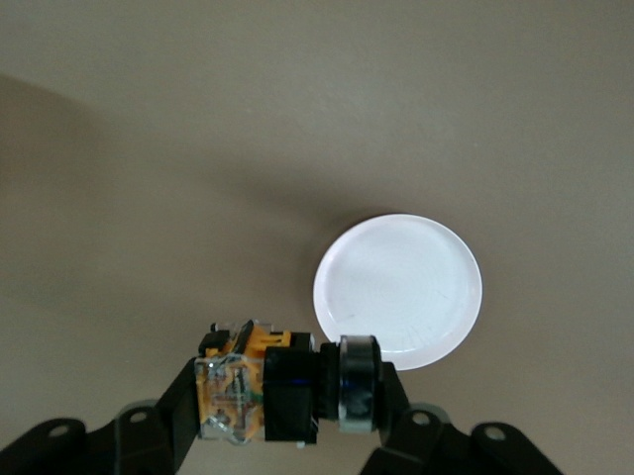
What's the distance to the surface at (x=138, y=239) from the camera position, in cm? 44.5
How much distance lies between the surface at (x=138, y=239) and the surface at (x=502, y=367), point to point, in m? 0.458
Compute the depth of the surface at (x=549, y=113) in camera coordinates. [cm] 39.1
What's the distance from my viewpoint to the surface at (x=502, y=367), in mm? 458
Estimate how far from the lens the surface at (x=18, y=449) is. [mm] 99
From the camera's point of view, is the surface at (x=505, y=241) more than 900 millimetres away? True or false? false
